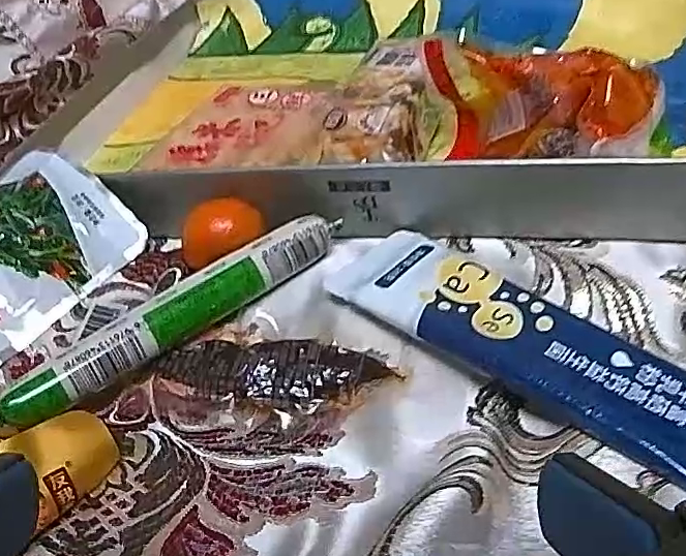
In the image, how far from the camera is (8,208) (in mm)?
305

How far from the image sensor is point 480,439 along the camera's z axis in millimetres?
225

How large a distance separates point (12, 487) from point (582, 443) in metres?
0.164

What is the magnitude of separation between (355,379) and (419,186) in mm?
76

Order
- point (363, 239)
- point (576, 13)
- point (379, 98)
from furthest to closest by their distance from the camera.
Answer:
point (576, 13), point (379, 98), point (363, 239)

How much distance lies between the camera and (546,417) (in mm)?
229

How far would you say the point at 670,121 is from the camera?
33.2 cm

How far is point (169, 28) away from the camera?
49.3 centimetres

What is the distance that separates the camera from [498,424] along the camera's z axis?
0.754ft

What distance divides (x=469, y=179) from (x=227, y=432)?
12.2 centimetres

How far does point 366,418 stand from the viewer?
239mm

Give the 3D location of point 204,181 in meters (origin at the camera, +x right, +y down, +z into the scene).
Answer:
(-0.055, -0.038, 0.301)

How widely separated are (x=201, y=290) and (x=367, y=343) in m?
0.061

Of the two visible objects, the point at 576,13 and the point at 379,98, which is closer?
the point at 379,98

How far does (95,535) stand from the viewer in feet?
0.702

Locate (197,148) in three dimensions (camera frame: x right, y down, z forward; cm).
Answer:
(-6.6, -5.9, 34.5)

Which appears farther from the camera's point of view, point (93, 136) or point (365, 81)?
point (93, 136)

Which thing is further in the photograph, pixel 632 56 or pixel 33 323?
pixel 632 56

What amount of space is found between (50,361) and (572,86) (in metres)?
0.207

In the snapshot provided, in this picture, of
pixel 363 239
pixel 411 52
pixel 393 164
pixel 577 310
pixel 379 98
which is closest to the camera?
pixel 577 310

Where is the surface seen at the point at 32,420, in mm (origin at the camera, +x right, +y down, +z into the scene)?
(-103, 48, 241)

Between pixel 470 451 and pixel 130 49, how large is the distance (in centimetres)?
34.7

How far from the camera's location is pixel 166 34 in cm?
49.2
